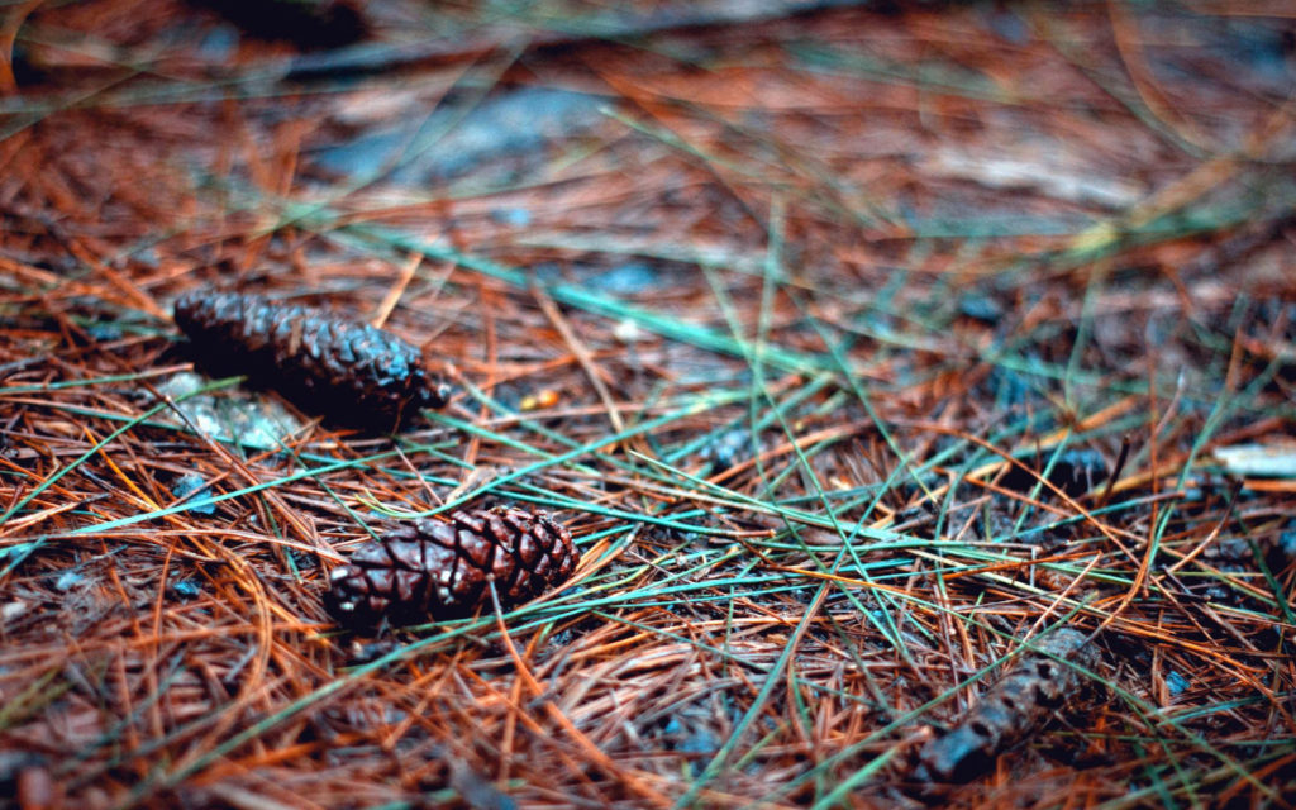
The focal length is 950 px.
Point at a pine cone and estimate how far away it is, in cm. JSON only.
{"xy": [310, 358], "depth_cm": 24.1}
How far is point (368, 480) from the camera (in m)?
0.238
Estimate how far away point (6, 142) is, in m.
0.317
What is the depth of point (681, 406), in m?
0.274
